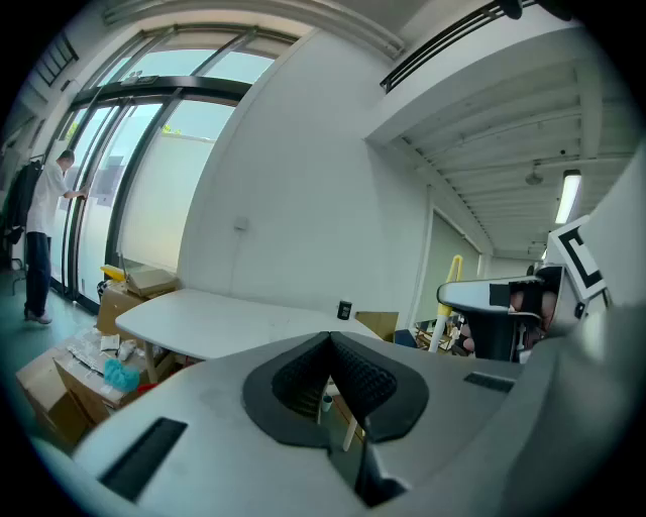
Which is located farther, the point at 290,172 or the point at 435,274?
the point at 435,274

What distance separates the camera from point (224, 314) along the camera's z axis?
0.645 m

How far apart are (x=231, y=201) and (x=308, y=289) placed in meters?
0.824

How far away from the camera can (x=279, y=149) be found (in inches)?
38.55

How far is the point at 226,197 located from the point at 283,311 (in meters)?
0.841

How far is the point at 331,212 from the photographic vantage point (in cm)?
116.6

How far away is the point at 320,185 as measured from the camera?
1.118 m

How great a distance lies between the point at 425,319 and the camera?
203.5 centimetres

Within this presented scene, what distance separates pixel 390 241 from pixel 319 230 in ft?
2.437

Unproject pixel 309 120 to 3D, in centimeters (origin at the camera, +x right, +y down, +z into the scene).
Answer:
(-13.0, -118.2, 103.7)

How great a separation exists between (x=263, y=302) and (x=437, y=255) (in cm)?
246.7

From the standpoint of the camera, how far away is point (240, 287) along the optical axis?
0.950 meters

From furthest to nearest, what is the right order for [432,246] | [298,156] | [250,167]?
1. [432,246]
2. [298,156]
3. [250,167]

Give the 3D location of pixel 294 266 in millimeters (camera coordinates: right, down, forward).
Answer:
(-217, 54, 1076)

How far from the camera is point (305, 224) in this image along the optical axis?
42.98 inches

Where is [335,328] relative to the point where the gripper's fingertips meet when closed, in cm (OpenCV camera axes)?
(5.2, 32.7, 67.2)

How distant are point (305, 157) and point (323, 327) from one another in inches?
47.47

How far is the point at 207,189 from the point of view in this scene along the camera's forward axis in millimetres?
815

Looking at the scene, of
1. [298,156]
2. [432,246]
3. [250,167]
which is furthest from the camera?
[432,246]

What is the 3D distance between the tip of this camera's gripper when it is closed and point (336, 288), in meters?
1.118

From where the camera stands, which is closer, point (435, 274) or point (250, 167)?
point (250, 167)

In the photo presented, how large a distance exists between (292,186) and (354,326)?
1038 millimetres

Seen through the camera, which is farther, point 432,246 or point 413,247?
point 432,246

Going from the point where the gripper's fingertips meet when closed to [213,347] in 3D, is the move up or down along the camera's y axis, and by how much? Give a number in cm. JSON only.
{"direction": "down", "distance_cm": 23.8}

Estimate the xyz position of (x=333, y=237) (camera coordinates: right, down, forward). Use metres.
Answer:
(0.071, -0.163, 1.182)

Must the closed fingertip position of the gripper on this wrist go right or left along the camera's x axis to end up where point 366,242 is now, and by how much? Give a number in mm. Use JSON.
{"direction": "right", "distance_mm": 364}

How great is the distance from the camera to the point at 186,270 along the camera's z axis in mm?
795
